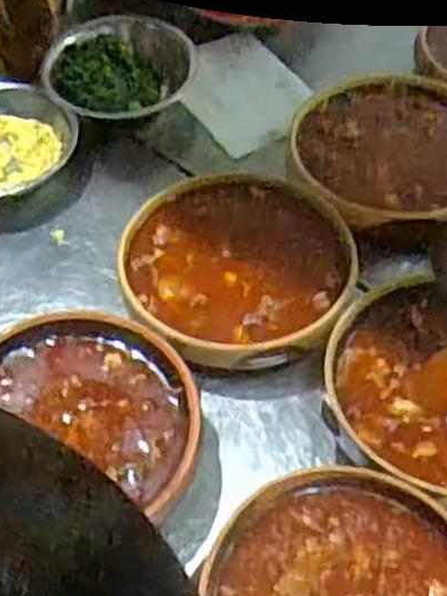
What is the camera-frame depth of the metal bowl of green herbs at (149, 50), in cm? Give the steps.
Edge pixels: (41, 67), (194, 67)
Actual size across the line of sight ≈ 16.7 cm
Size in the image = 194 - 41 = 153 px
Focal length ≈ 880 px
Distance = focal length × actual size / size in the image = 880 × 16.7 / 153 = 96.1 cm
